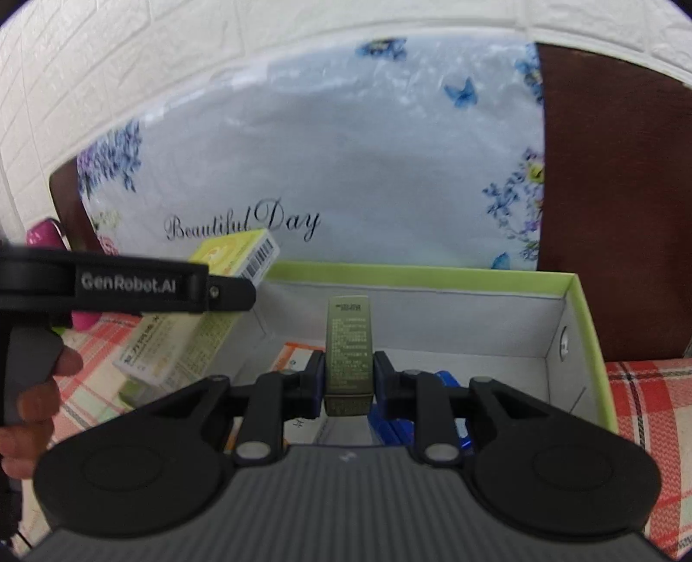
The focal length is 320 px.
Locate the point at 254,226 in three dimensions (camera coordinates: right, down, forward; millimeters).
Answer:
(-74, -43, 248)

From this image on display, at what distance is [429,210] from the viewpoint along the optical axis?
20.1cm

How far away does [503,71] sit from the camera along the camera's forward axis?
0.455ft

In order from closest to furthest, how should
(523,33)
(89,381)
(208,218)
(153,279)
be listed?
(153,279)
(523,33)
(208,218)
(89,381)

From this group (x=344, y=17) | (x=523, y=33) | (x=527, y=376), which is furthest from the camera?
(x=527, y=376)

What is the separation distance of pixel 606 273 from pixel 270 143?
0.261 metres

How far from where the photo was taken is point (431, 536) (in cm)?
3.5

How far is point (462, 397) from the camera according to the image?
3.34 inches

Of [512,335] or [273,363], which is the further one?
[273,363]

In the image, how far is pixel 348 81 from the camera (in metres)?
0.170

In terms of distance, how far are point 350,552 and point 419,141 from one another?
194mm

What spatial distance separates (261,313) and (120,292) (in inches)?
8.41

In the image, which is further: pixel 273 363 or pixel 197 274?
pixel 273 363

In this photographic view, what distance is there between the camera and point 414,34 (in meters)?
0.150

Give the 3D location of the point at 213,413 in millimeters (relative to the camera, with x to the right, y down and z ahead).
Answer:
(-33, 34, 71)

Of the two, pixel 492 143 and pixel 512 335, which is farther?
pixel 512 335

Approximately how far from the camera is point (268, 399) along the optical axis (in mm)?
79

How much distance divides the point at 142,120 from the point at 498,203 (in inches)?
11.83

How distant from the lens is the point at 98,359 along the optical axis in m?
0.328

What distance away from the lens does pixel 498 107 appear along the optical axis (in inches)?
5.99

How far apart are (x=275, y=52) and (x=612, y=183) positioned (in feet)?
0.815

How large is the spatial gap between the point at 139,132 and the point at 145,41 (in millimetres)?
96

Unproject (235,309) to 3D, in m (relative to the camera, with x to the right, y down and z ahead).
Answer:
(-0.054, 0.014, 0.148)
